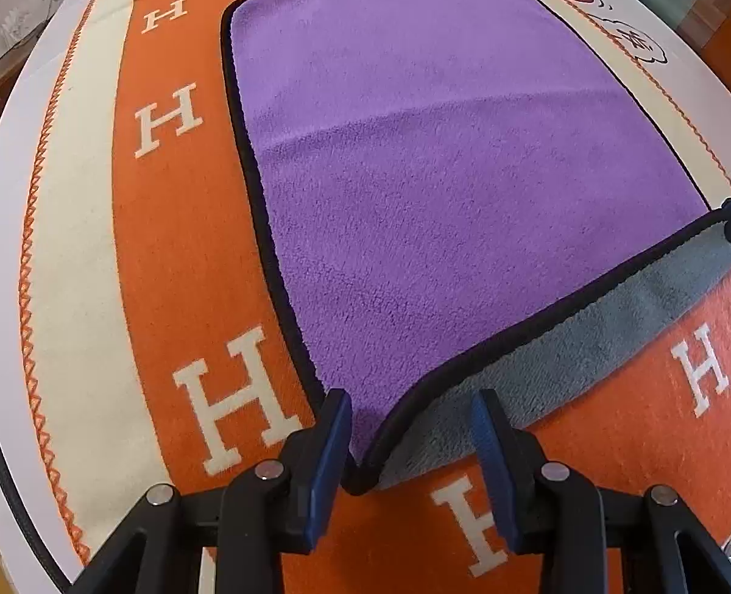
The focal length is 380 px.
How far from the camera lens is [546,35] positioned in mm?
228

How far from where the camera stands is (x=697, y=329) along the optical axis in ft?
0.510

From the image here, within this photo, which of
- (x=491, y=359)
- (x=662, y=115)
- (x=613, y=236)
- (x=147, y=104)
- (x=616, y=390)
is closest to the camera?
(x=491, y=359)

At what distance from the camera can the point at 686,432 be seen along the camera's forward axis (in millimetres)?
136

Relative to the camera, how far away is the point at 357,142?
0.580 feet

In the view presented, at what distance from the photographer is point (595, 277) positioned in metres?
0.159

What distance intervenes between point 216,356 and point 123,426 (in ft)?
0.188

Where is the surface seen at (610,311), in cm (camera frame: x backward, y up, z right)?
(-14.1, -0.6, 10.8)

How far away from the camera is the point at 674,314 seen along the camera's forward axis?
0.145m

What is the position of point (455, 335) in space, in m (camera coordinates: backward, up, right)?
(-0.148, -0.016, 0.036)

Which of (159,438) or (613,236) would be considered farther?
(613,236)

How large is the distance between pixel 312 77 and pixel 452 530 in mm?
241

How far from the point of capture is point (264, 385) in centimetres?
14.3

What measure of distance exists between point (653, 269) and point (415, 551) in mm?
171

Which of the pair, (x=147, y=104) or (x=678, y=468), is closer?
(x=678, y=468)

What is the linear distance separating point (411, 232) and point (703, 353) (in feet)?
0.612

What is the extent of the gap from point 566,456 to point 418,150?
0.160 metres

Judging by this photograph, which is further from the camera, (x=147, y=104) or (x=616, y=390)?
(x=147, y=104)

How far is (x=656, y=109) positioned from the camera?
0.719 ft

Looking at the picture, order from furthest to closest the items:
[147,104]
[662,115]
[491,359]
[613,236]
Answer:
[662,115], [147,104], [613,236], [491,359]

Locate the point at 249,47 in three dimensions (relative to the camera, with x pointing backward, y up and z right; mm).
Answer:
(-202, 165, -82)

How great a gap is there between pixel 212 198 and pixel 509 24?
10.29 inches

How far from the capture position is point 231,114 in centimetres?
18.3
